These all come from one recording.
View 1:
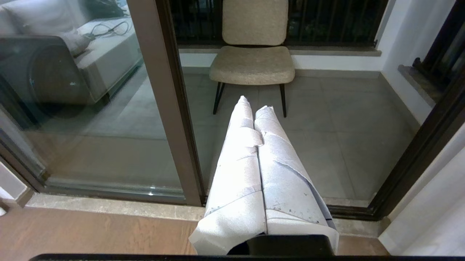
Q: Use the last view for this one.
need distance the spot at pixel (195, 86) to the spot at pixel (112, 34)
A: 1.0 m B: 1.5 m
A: B: 1.5 m
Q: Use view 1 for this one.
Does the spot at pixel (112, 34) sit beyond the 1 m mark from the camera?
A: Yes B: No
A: B: No
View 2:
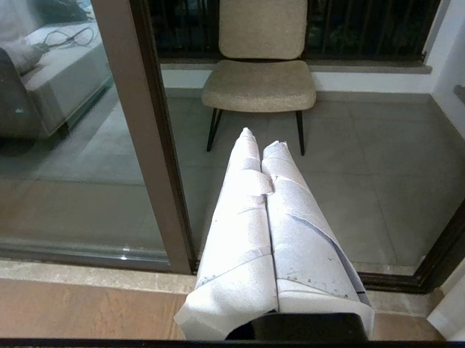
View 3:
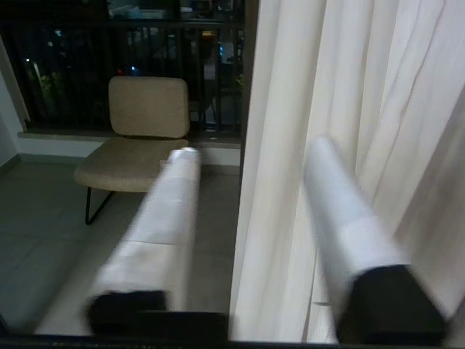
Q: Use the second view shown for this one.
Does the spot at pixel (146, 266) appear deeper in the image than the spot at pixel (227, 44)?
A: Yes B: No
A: B: No
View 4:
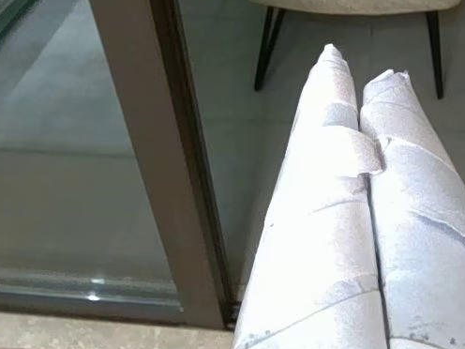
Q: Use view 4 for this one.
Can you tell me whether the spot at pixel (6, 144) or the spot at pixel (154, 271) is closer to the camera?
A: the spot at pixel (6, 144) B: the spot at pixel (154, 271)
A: A: the spot at pixel (6, 144)
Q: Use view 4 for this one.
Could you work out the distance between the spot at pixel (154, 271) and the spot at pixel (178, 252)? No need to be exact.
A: 0.1 m
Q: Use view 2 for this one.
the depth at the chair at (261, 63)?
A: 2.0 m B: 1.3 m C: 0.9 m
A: A: 2.0 m
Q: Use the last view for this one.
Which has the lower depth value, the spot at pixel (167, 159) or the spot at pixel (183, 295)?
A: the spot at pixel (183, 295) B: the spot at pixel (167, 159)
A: B: the spot at pixel (167, 159)
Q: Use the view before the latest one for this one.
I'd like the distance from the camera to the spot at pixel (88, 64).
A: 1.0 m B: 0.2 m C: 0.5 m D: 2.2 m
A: D: 2.2 m
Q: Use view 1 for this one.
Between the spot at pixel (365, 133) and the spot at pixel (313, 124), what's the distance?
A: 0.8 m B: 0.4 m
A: B: 0.4 m
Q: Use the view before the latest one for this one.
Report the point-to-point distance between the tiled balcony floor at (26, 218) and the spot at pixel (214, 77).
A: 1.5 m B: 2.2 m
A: A: 1.5 m
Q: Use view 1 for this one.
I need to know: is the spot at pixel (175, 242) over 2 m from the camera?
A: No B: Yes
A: A: No
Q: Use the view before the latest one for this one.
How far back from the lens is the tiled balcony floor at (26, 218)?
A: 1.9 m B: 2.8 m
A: A: 1.9 m
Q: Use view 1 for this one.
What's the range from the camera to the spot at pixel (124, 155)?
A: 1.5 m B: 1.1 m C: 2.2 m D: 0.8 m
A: B: 1.1 m
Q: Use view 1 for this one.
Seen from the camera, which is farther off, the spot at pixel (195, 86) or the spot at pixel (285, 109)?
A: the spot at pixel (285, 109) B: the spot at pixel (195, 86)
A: B: the spot at pixel (195, 86)
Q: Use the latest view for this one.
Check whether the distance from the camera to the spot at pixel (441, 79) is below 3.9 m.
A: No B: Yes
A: B: Yes
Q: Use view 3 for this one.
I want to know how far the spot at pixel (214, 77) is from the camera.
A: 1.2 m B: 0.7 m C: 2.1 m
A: C: 2.1 m
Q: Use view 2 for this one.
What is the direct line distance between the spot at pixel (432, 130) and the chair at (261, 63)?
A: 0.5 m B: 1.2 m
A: B: 1.2 m
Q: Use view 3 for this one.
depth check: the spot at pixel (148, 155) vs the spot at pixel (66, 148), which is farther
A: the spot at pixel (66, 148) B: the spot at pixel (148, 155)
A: A: the spot at pixel (66, 148)
